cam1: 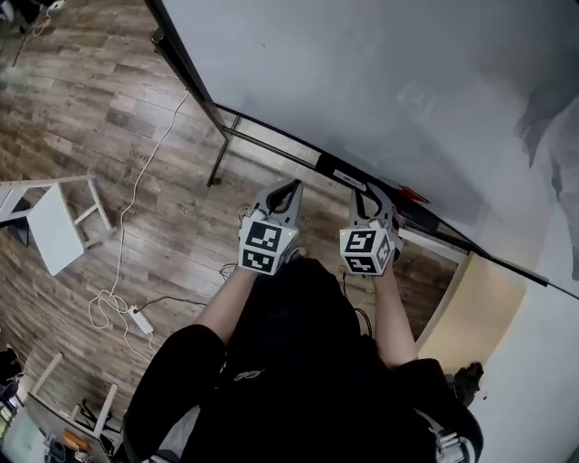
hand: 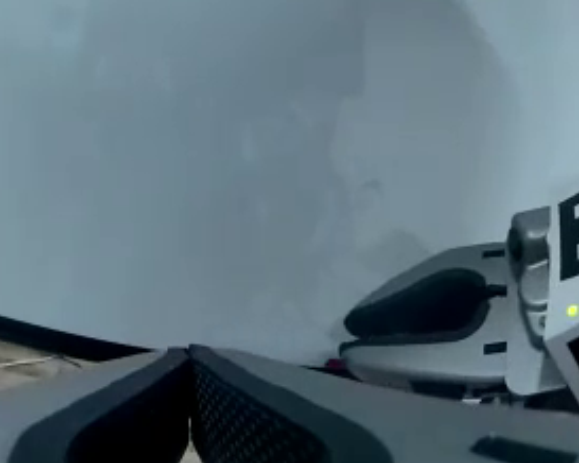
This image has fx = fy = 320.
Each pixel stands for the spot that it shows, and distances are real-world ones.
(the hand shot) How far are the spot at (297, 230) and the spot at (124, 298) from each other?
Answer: About 12.4 centimetres, straight-line.
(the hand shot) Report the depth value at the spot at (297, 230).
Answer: The depth is 22.7 centimetres.
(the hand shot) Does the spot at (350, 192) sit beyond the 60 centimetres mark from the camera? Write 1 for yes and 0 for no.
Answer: 0
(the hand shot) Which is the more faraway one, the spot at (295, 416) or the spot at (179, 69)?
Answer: The spot at (179, 69), it's more distant.
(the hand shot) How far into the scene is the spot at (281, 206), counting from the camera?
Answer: Around 21.2 centimetres.
